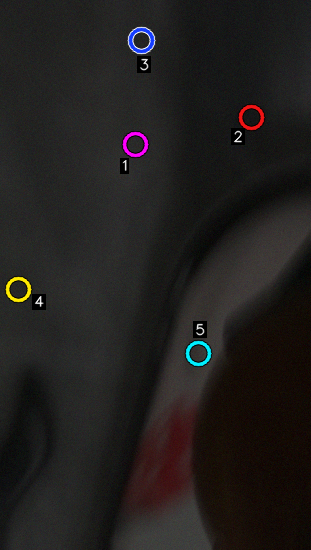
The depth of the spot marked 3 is 15.1 cm.
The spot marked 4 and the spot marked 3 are 7.8 cm apart.
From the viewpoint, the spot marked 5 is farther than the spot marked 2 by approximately 3.8 cm.
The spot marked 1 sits 16.5 cm from the camera.
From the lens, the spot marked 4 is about 18.4 cm away.
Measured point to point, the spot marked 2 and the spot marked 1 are 3.1 cm apart.
